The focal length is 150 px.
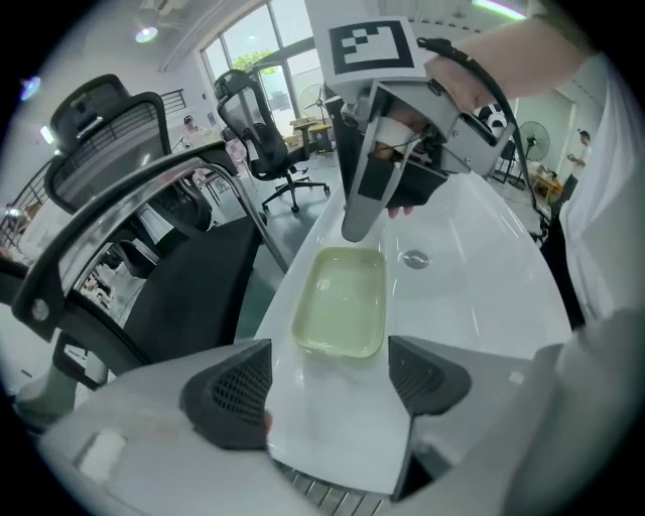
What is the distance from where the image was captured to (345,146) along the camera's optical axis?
0.584 feet

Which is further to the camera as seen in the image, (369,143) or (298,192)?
(298,192)

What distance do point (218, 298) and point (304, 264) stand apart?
182 millimetres

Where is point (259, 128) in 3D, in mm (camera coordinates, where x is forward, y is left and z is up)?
(765, 454, 894)

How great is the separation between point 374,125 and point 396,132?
0.016 m

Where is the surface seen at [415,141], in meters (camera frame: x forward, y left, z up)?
(0.083, -0.063, 0.087)

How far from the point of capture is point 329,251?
0.181 meters

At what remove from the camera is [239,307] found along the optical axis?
249 millimetres

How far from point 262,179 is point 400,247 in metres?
1.255

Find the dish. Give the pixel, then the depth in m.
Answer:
(343, 303), 0.148 m

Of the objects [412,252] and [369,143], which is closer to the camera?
[369,143]

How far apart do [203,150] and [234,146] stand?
1.951m

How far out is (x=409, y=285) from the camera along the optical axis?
0.269 m

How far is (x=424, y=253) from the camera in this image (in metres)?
0.309

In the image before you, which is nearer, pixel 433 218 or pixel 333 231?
pixel 333 231

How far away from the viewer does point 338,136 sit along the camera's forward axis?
0.559 feet

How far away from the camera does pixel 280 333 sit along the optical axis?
13.7 cm

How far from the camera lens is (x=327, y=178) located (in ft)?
5.642
